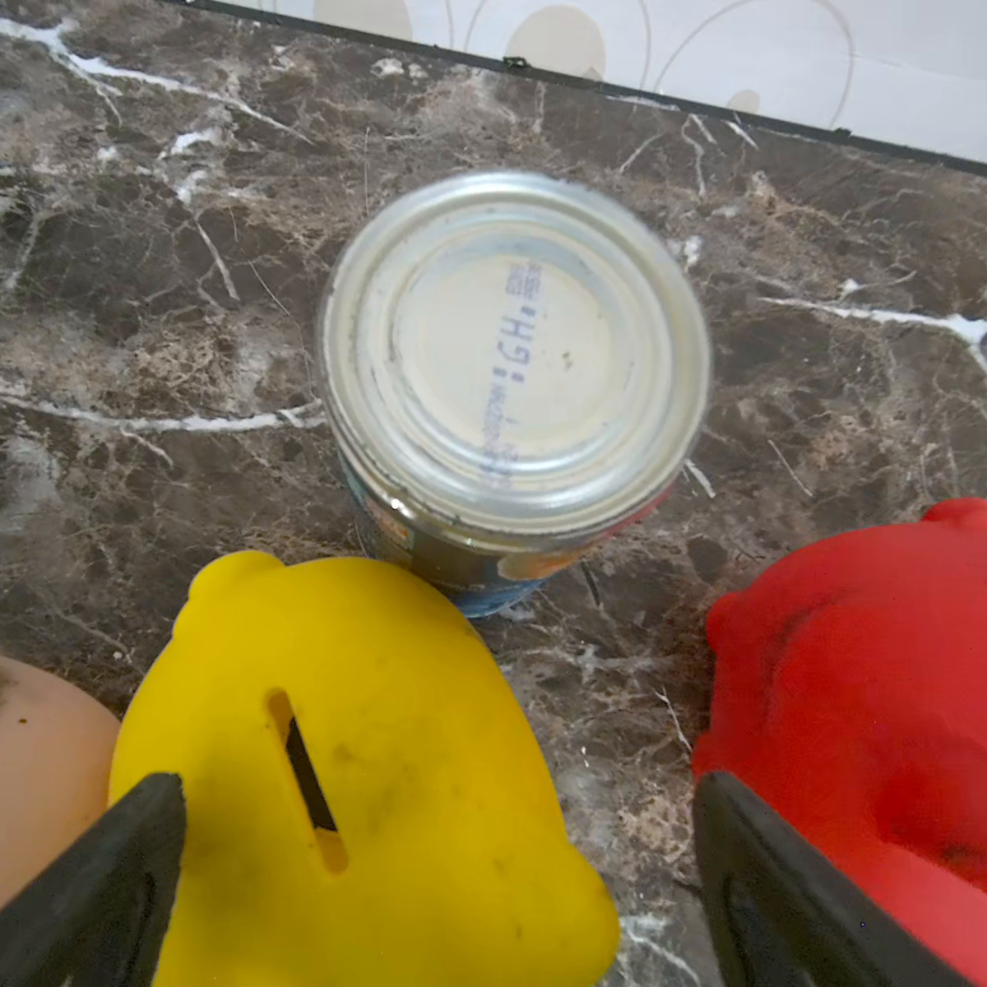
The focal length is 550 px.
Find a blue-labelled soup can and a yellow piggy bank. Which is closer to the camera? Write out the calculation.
Blue-labelled soup can: at (516, 340), depth ≈ 11.8 cm
Yellow piggy bank: at (384, 861), depth ≈ 9.6 cm
Compare the depths: 9.6 < 11.8
Closer to the camera: yellow piggy bank
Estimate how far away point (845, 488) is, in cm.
23.4
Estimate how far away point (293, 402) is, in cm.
23.0
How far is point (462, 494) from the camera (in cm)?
10.7
